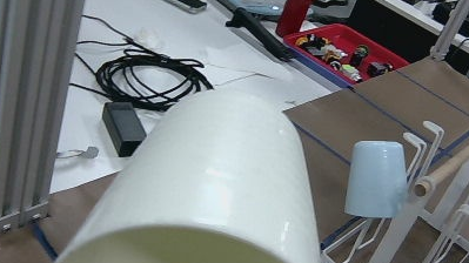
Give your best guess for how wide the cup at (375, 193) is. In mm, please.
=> 59
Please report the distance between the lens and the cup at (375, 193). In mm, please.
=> 565
